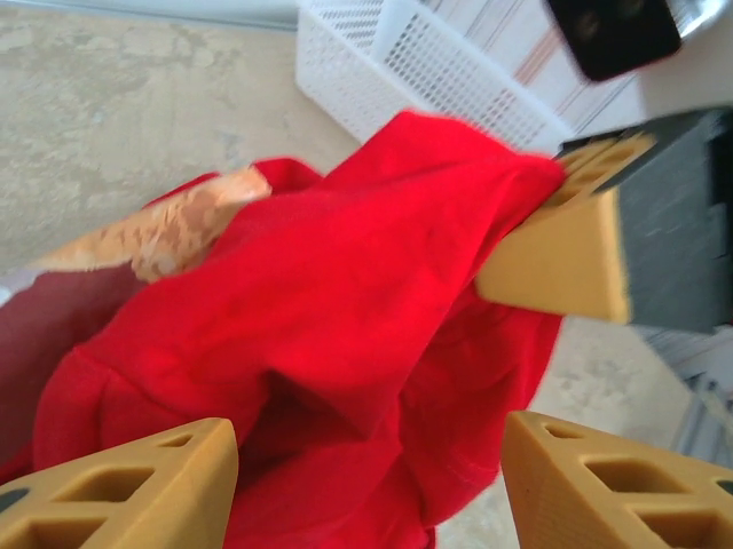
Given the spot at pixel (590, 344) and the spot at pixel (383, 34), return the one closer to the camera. Looks like the spot at pixel (590, 344).
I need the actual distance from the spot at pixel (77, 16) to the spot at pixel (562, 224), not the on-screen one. My estimate is 53.9 cm.
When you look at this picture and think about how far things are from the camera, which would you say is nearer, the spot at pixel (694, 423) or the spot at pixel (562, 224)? That would be the spot at pixel (562, 224).
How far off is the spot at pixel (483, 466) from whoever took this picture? The spot at pixel (483, 466) sits about 16.0 cm away.
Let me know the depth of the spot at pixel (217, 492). Looks like 8.4 cm.
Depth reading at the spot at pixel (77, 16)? Maybe 44.9 cm.
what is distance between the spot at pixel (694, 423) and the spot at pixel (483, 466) Just about 50.8 cm.
